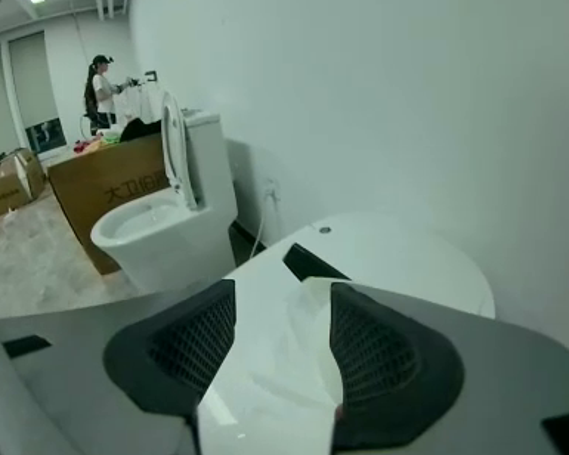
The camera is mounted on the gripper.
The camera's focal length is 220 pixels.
The range from the camera to the spot at (240, 189) is 103.8 centimetres.
The direct distance between the spot at (240, 189) and the spot at (164, 6) works out to 138.9 centimetres.
Seen from the camera, the spot at (343, 40) lies at a depth of 33.3 centimetres.
The z-distance from the camera to the spot at (164, 6) is 92.4 centimetres.
The spot at (410, 237) has a depth from the camera of 39.3 centimetres.
The spot at (413, 61) is at a depth of 26.7 centimetres.
